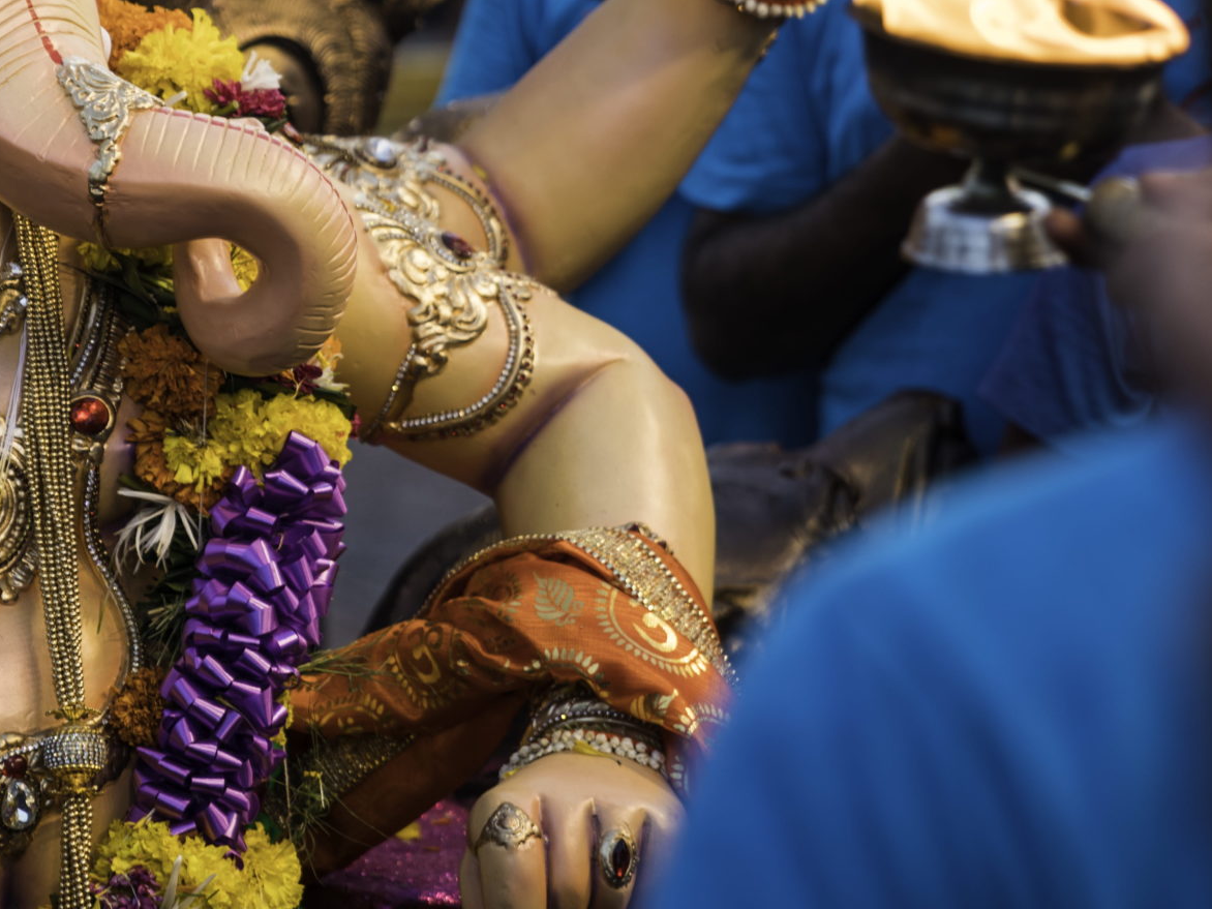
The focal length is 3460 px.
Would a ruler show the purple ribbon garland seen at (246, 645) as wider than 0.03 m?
Yep
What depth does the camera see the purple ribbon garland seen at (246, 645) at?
1.618 m
